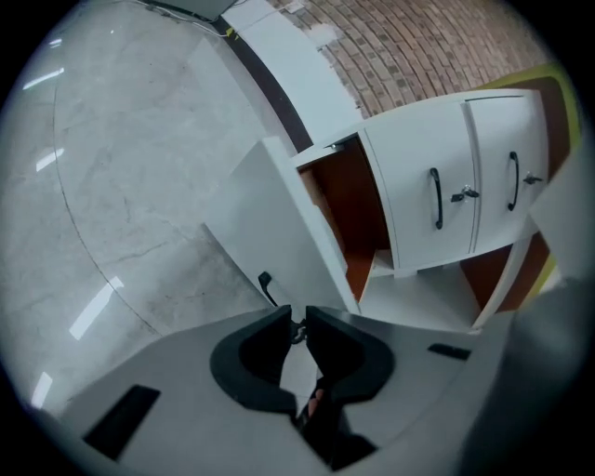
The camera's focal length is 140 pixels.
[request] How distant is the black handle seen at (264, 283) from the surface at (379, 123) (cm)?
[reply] Approx. 27.5 cm.
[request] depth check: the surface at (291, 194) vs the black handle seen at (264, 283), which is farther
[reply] The black handle seen at (264, 283).
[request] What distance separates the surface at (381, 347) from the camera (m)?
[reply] Approx. 0.044 m.
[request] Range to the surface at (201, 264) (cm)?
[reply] Approx. 20.9 cm.
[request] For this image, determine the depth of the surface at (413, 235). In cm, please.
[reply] Approx. 23.3 cm.
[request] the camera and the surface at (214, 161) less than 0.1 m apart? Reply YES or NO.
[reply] NO.
